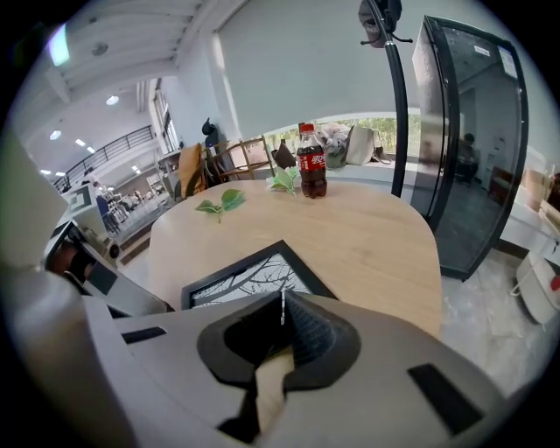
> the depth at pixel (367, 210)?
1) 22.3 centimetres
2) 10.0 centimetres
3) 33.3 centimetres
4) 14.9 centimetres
1
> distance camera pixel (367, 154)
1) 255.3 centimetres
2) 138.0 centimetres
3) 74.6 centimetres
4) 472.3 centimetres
3
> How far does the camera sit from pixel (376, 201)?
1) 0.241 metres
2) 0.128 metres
1
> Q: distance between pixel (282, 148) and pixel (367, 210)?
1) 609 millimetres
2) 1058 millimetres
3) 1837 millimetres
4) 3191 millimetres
2
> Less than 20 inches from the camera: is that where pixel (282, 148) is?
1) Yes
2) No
2
